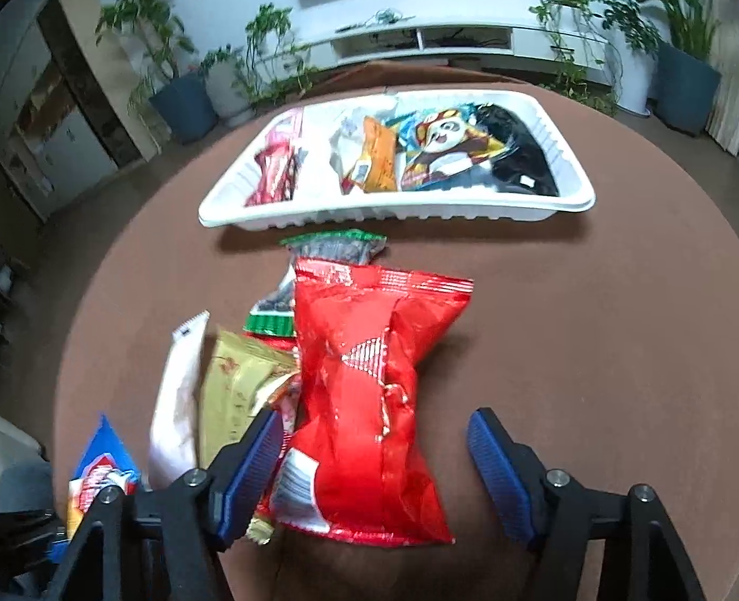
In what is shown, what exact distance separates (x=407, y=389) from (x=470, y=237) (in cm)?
12.4

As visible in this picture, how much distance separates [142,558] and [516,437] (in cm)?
14.3

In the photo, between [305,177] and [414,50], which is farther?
[414,50]

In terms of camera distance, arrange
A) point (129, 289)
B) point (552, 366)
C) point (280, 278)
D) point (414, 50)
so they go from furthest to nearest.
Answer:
point (414, 50) > point (129, 289) > point (280, 278) > point (552, 366)

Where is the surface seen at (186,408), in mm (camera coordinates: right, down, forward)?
(-98, 56, 147)

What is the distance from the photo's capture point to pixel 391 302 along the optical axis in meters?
0.115

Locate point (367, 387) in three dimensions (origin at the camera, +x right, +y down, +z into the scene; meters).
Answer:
(-0.001, 0.027, 0.100)

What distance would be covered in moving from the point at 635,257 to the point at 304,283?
0.197m

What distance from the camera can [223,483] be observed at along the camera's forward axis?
69mm

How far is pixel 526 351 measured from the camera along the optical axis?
0.141 metres

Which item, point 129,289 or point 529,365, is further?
point 129,289

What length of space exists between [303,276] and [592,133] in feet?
1.081

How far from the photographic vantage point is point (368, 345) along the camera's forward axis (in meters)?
0.106

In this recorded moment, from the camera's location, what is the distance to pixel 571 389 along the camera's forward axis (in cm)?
12.4

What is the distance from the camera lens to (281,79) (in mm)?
1600

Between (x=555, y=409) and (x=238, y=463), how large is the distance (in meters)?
0.126

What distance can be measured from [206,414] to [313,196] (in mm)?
151

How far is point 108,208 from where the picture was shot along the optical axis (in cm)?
188.8

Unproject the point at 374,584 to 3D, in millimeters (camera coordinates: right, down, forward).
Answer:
(1, 113, 94)

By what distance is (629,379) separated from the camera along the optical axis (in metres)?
0.117

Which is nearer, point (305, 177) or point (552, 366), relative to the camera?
point (552, 366)

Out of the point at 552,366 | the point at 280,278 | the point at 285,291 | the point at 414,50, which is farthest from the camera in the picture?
the point at 414,50

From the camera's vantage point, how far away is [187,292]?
23.2cm
